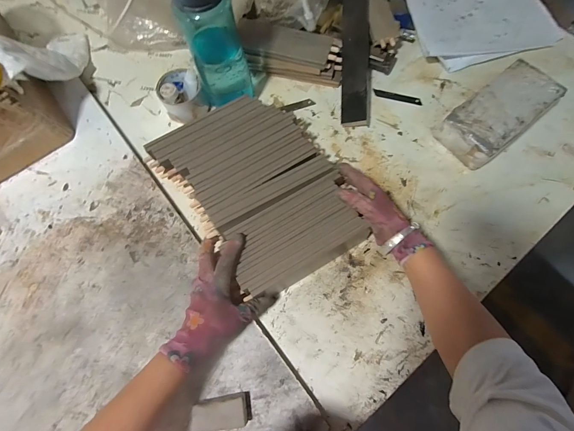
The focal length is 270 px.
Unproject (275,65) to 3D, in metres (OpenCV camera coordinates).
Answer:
(-0.022, -0.303, 0.560)

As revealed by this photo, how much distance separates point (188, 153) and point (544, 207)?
626 millimetres

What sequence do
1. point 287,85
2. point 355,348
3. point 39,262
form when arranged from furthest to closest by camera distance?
point 287,85, point 39,262, point 355,348

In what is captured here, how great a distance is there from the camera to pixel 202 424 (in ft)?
1.212

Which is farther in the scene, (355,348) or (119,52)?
(119,52)

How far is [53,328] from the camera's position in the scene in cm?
44.4

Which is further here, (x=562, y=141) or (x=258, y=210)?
(x=562, y=141)

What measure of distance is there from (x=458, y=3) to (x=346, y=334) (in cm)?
73.3

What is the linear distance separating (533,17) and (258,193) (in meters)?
0.733

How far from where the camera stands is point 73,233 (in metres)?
0.493

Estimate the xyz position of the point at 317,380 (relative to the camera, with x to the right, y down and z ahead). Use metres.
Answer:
(0.046, 0.245, 0.403)

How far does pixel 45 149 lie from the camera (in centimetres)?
52.9

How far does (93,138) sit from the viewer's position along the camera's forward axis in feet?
1.787

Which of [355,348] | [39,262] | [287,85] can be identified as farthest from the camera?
[287,85]

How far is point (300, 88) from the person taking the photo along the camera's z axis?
57.8 cm

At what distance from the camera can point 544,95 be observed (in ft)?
1.540

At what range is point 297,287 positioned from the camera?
45.1 centimetres

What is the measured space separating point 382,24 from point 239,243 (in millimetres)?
524

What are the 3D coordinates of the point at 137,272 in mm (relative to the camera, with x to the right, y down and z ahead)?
(-245, 94, 462)

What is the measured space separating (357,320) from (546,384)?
0.223 metres

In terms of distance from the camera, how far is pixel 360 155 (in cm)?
52.3

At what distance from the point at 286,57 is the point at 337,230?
0.360 metres
